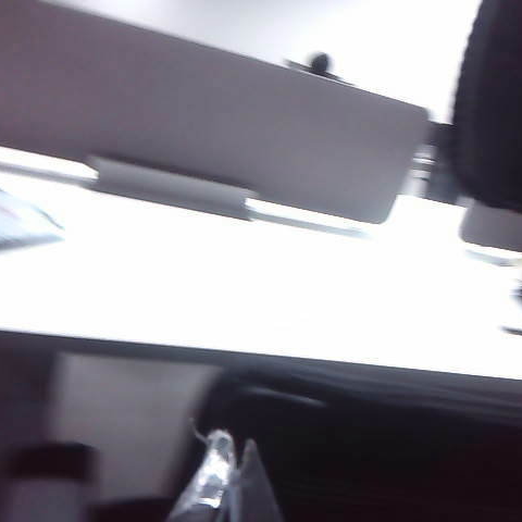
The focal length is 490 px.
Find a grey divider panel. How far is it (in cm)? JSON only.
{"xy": [199, 121], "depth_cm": 112.1}
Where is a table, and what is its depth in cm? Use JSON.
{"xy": [253, 295], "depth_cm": 75.4}
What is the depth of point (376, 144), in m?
1.248
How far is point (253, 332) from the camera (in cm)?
64.5
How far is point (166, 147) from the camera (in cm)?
113.1
